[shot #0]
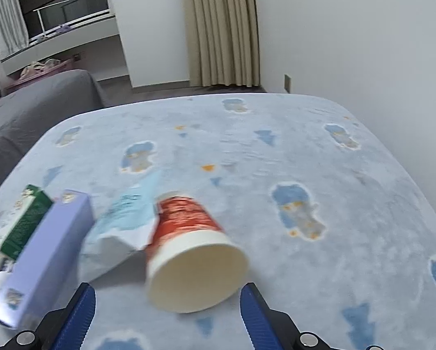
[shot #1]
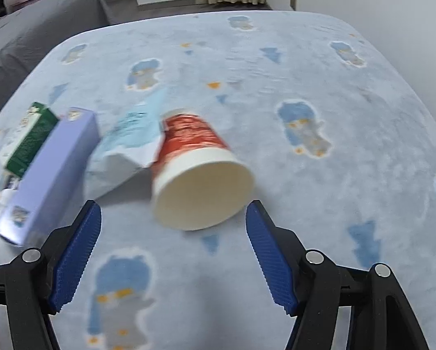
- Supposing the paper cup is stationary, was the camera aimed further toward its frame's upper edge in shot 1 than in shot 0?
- no
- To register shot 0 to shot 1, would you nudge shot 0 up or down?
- up
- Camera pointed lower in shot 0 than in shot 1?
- no
